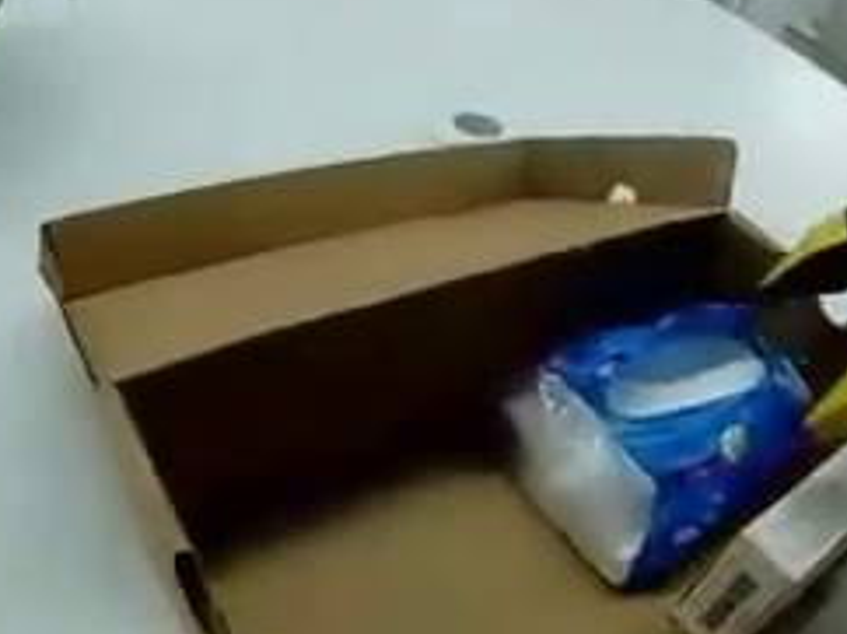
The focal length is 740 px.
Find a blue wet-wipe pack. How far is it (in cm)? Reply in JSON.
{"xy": [659, 425], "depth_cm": 27.2}
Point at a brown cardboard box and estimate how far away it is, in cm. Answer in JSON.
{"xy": [302, 341], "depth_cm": 23.0}
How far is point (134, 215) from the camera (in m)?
0.318
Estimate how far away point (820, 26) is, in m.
4.066
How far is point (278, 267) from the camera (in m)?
0.317
